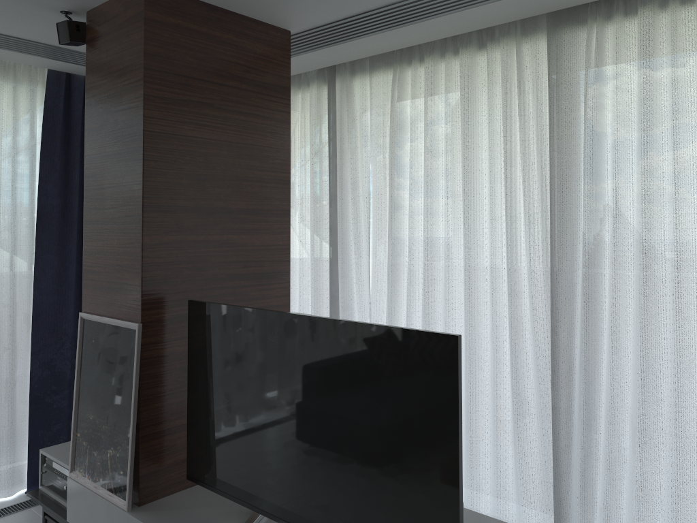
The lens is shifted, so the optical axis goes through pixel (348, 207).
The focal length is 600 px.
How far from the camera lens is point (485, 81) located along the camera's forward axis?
310 centimetres

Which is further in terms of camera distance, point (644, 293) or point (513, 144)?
point (513, 144)

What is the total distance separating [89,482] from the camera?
2.48m

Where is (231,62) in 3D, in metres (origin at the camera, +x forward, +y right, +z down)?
(2.70, -0.52, -0.65)

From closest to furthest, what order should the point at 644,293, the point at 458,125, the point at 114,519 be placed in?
the point at 114,519
the point at 644,293
the point at 458,125

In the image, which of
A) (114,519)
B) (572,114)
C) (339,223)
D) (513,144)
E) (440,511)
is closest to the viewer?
(440,511)

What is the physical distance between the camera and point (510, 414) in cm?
296

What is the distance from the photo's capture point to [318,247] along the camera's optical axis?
12.4ft

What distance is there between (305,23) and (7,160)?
2.04 m

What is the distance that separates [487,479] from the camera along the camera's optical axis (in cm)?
303

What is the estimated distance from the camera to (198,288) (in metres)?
2.54

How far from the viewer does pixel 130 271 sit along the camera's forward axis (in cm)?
240

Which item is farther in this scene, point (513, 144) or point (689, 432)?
point (513, 144)

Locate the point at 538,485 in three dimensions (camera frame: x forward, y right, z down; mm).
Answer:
(2831, 896, 1306)

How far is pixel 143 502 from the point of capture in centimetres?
233

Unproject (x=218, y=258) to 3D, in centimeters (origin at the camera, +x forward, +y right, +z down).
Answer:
(262, -56, 22)

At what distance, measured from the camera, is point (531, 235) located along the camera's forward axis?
9.41ft

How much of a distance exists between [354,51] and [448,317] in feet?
5.01

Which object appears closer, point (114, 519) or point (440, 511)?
point (440, 511)

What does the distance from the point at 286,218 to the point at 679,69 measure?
5.99ft

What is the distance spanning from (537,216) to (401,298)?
0.92m

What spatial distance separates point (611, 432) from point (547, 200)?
3.43 feet

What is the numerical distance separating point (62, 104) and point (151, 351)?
2.12m
